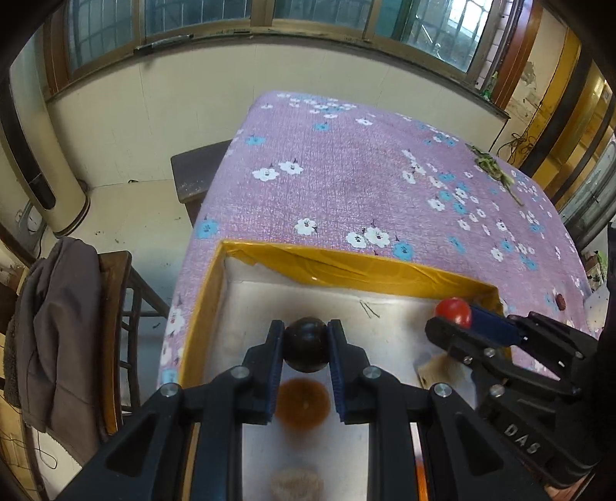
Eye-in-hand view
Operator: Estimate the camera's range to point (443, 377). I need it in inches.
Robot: It's roughly 5.9 inches from the lens.
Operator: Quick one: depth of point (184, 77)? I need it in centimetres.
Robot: Around 71.7 centimetres.
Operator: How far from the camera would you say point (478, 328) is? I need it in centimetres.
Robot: About 12.5 centimetres.
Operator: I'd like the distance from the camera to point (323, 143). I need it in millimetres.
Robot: I'd estimate 282 millimetres.
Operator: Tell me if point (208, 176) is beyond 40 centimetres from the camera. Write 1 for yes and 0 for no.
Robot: 1
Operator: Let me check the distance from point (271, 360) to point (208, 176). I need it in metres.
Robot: 0.675 metres or so.
